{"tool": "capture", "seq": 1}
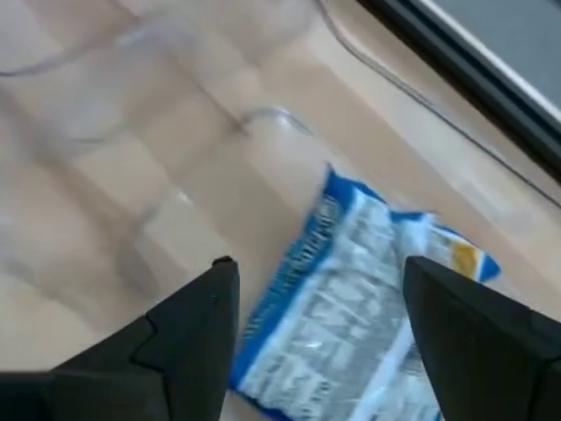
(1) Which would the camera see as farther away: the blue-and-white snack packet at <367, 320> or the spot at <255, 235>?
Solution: The spot at <255, 235>.
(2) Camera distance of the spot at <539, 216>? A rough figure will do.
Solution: 27 cm.
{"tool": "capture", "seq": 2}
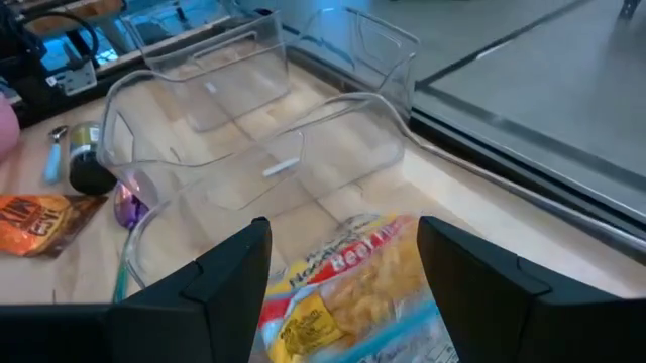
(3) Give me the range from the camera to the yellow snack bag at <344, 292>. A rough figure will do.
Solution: 16 cm.
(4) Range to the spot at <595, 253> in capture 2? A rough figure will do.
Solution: 22 cm.
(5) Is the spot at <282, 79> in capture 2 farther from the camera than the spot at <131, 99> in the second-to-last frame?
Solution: Yes.
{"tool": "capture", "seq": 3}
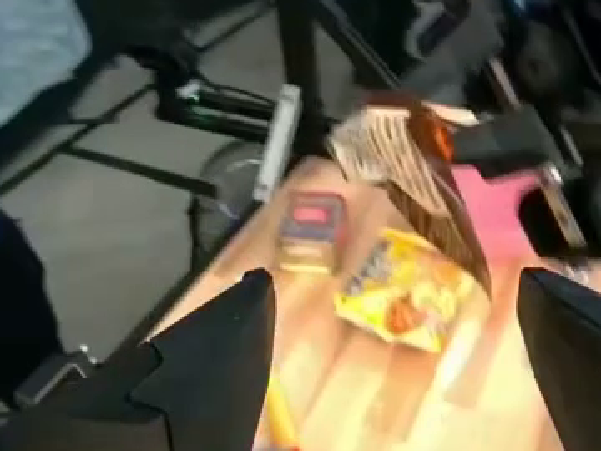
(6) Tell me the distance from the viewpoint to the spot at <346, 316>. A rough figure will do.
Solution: 52 cm.
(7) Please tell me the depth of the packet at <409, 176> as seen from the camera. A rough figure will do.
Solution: 19 cm.
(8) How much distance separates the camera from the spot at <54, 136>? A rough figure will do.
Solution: 256 cm.
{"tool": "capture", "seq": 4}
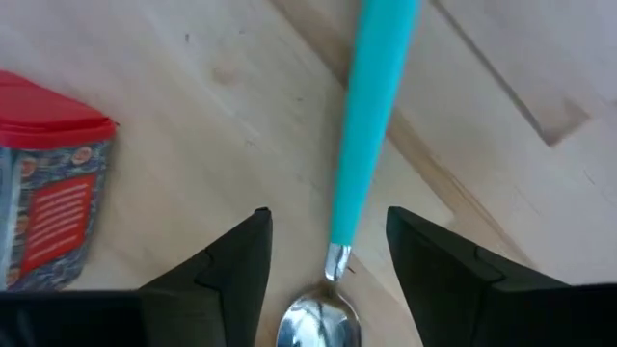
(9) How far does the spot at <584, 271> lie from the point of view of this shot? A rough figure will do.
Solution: 13 cm.
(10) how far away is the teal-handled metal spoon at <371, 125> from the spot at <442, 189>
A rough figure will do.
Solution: 4 cm.
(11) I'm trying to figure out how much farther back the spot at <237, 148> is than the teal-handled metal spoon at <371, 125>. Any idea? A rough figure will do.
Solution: 2 cm.
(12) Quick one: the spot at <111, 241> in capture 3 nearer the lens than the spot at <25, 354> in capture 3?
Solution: No.
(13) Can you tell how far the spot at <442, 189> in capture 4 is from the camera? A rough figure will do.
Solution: 13 cm.
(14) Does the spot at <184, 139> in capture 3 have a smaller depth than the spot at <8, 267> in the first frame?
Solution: No.
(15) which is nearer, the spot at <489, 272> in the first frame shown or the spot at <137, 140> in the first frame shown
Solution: The spot at <489, 272> in the first frame shown.
